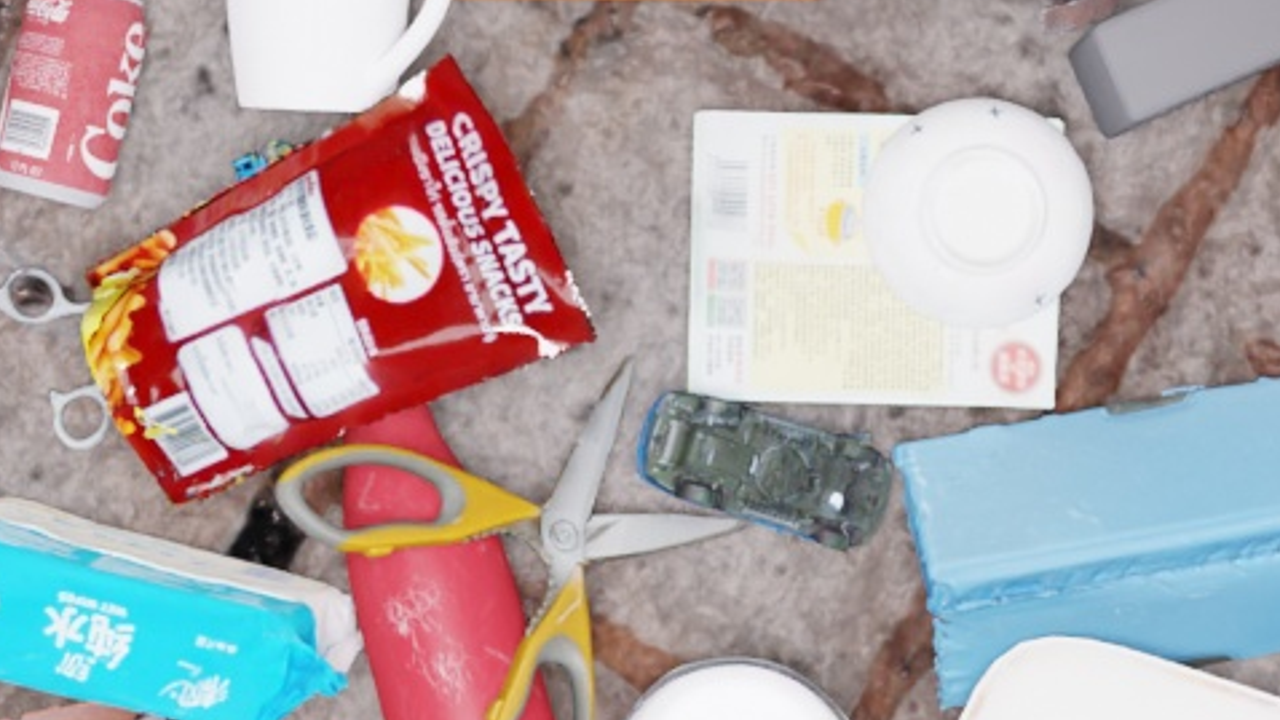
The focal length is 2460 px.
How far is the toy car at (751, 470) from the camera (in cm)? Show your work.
Opposite edges: (642, 430), (890, 504)
Physical size ≈ 11.7 cm
Size in pixels = √((890 − 642)² + (504 − 430)²) = 259 px
Depth = focal length × physical size / size in pixels = 2460 × 11.7 / 259 = 111.1 cm
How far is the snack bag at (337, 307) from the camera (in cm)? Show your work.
Opposite edges: (106, 404), (532, 193)
Physical size ≈ 20.6 cm
Size in pixels = √((532 − 106)² + (404 − 193)²) = 475 px
Depth = focal length × physical size / size in pixels = 2460 × 20.6 / 475 = 106.7 cm
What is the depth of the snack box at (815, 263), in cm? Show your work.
Opposite edges: (687, 282), (1064, 285)
Physical size ≈ 17.2 cm
Size in pixels = √((1064 − 687)² + (285 − 282)²) = 377 px
Depth = focal length × physical size / size in pixels = 2460 × 17.2 / 377 = 112.2 cm
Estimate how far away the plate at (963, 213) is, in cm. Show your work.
Opposite edges: (860, 211), (1093, 211)
Physical size ≈ 10.4 cm
Size in pixels = 1093 − 860 = 233 px
Depth = focal length × physical size / size in pixels = 2460 × 10.4 / 233 = 109.8 cm
